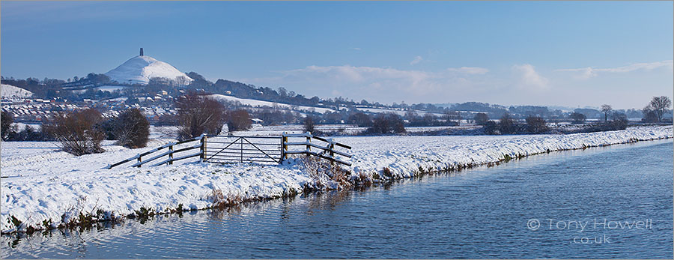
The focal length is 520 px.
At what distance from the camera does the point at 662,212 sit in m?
13.3

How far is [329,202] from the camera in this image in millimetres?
16188

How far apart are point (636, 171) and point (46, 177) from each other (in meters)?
23.6

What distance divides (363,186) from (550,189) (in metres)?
6.60

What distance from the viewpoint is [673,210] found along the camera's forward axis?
44.0 feet

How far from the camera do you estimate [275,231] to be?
1225 centimetres

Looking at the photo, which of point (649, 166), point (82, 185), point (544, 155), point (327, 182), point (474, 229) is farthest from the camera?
point (544, 155)

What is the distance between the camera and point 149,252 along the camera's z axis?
10500 mm

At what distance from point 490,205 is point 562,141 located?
30634 millimetres

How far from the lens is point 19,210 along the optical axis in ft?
41.7

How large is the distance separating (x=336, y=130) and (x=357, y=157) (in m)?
51.6

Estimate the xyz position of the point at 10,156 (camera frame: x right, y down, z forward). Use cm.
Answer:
(-2248, 186, 3600)

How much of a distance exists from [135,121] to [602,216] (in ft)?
139

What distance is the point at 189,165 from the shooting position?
21141 millimetres

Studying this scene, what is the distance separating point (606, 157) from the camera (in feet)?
100

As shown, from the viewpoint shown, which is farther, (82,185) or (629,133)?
(629,133)

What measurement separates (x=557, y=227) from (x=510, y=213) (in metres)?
1.69

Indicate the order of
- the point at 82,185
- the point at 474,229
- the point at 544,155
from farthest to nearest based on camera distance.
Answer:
the point at 544,155, the point at 82,185, the point at 474,229

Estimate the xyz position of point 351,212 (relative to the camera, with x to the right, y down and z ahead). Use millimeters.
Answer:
(402, 2267, 14375)

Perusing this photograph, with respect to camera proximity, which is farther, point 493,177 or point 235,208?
point 493,177

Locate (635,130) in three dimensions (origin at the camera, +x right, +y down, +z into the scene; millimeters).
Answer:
(35102, 88, 61438)

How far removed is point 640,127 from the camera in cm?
7388

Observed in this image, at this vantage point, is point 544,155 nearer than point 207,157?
No
